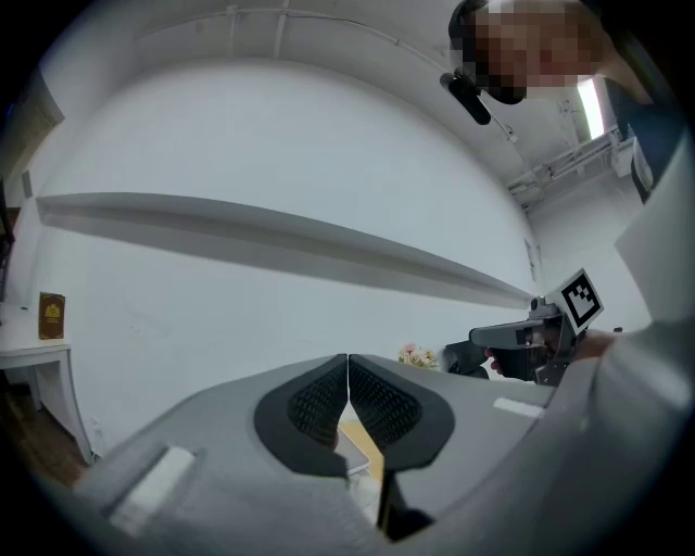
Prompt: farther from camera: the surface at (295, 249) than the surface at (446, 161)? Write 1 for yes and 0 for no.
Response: 0

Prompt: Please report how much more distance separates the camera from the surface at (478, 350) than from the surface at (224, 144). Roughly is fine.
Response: 33 cm more distance.

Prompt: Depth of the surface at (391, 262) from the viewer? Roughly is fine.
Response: Looks like 82 cm.

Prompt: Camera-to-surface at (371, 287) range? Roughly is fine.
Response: Close to 75 cm.

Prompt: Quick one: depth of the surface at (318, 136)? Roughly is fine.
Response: It's roughly 61 cm from the lens.

